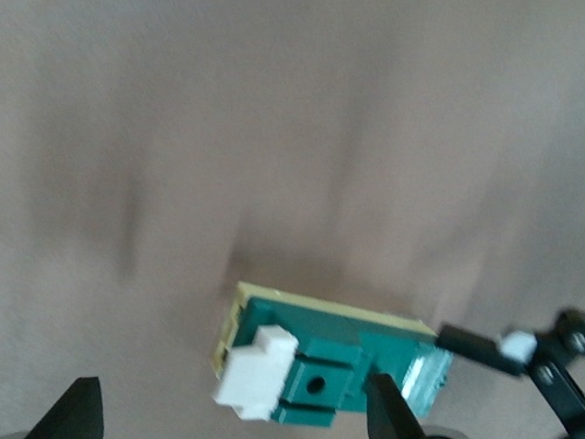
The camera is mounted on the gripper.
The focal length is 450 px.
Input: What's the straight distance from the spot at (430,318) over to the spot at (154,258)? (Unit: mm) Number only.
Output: 165
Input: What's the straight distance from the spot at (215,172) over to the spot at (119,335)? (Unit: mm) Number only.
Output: 85
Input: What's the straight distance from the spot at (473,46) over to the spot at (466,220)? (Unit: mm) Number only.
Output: 93
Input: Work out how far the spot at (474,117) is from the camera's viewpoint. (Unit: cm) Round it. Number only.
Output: 24
